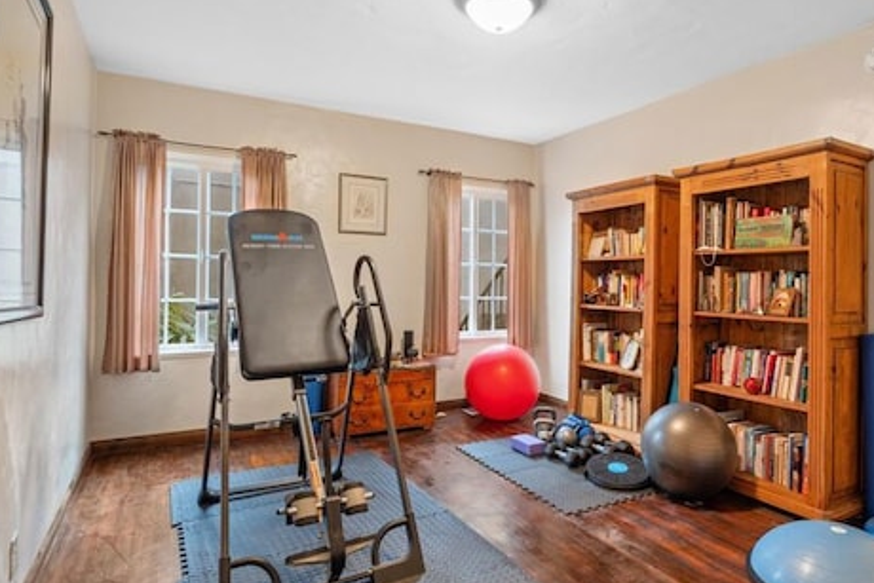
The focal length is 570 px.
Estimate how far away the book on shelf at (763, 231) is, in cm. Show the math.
Opposite edges: (734, 233), (793, 230)
True span ~ 33.1 cm
Span in the image = sqrt((793 - 734)**2 + (233 - 230)**2) = 59 px
Distance = focal length * true span / span in the image = 570 * 33.1 / 59 = 319.8 cm
